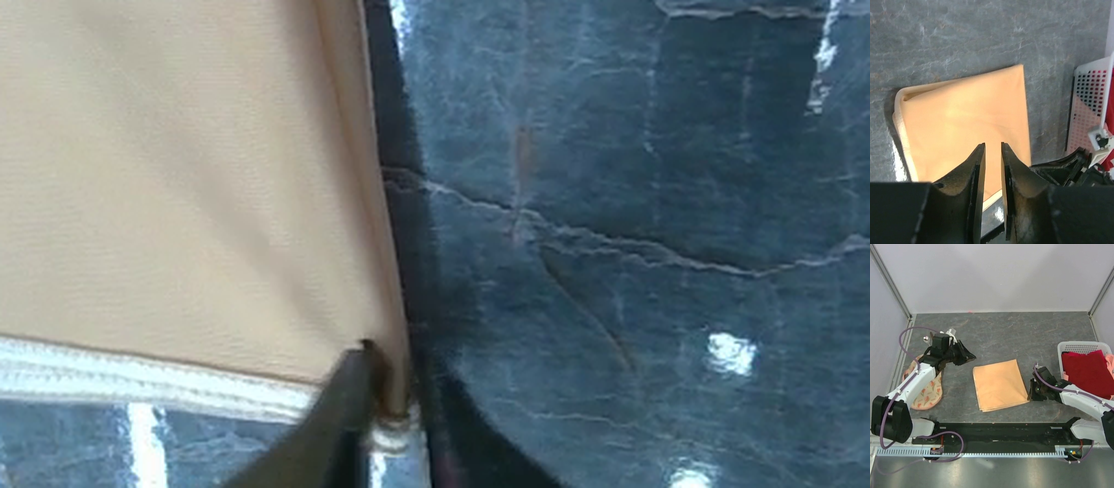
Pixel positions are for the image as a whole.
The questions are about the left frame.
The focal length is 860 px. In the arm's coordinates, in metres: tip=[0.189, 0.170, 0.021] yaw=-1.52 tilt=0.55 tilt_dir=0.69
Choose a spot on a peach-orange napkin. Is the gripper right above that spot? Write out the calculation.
Peach-orange napkin: pixel (16, 54)
Spot straight below the gripper: (414, 340)
Gap right in the picture ≈ -0.076 m
Gap up in the picture ≈ 0.048 m
Picture right, in the arm's axes = (cos(yaw), sin(yaw)) = (cos(-1.52), sin(-1.52)) = (0.051, -0.999)
Picture up, in the arm's axes = (-sin(yaw), cos(yaw)) = (0.999, 0.051)
Move = gap right * picture right + gap up * picture up = -0.076 * (0.051, -0.999) + 0.048 * (0.999, 0.051) = (0.044, 0.078) m
New position = tip + move = (0.189, 0.170) + (0.044, 0.078) = (0.233, 0.248) m
Length of the move = sqrt(0.044^2 + 0.078^2) = 0.090 m
Lined up (within 0.02 m)? 0.090 >= 0.02, so no
